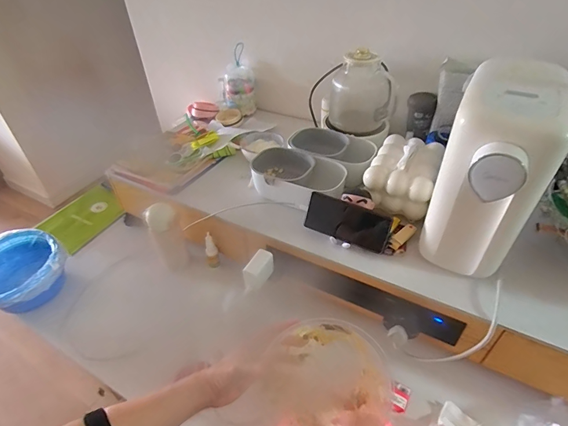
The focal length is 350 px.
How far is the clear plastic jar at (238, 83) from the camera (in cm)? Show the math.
Edges: (236, 43), (249, 115)
Physical size ≈ 23.0 cm
Apparent size = sqrt((249 - 236)^2 + (115 - 43)^2) = 73 px
Distance from the camera = focal length * physical size / apparent size = 350 * 23.0 / 73 = 110.3 cm
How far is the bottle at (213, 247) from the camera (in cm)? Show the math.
Edges: (208, 232), (214, 267)
Physical size ≈ 8.7 cm
Apparent size = sqrt((214 - 208)^2 + (267 - 232)^2) = 36 px
Distance from the camera = focal length * physical size / apparent size = 350 * 8.7 / 36 = 84.6 cm
